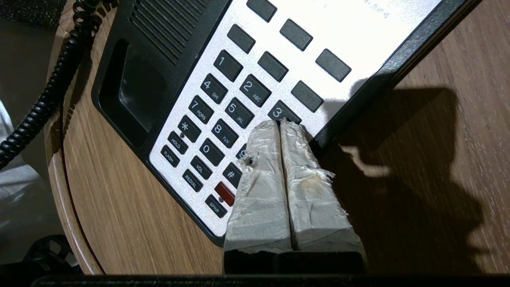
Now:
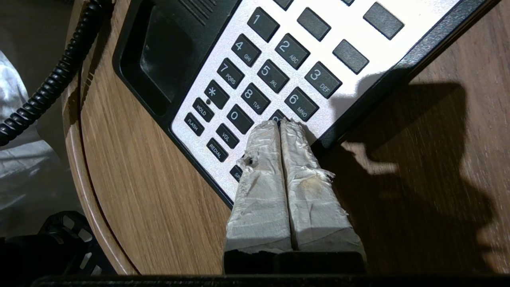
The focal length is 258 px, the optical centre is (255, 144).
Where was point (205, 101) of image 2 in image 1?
[179, 135]
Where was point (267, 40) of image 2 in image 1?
[232, 80]
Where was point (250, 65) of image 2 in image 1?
[218, 102]
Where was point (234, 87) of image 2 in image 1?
[205, 123]
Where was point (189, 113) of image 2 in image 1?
[165, 145]
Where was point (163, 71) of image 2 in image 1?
[140, 104]
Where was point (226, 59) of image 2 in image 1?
[196, 96]
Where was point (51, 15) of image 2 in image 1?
[35, 42]
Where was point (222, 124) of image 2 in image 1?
[196, 156]
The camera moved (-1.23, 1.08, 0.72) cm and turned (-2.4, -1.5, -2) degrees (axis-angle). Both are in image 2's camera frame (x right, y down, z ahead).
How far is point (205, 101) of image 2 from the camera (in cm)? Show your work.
Match in image 1: (179, 135)
Lens distortion: small
Corrected for the turn = (179, 135) rotated by (2.4, 1.5, 2) degrees = (187, 122)
Shift in y = 122 − 101 = 21 px
Pixels from centre = 122 − 144 = -22 px
Depth = (focal length × move down − pixels from centre × move ahead) / shift = (258 × 1.08 − (-22) × 0.72) / 21 = (278.64 − (-15.84)) / 21 = 294.48 / 21 = 14.0 cm
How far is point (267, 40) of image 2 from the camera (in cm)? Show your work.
Match in image 1: (232, 80)
Lens distortion: small
Corrected for the turn = (232, 80) rotated by (2.4, 1.5, 2) degrees = (241, 68)
Shift in y = 68 − 40 = 28 px
Pixels from centre = 68 − 144 = -76 px
Depth = (focal length × move down − pixels from centre × move ahead) / shift = (258 × 1.08 − (-76) × 0.72) / 28 = (278.64 − (-54.72)) / 28 = 333.36 / 28 = 11.9 cm
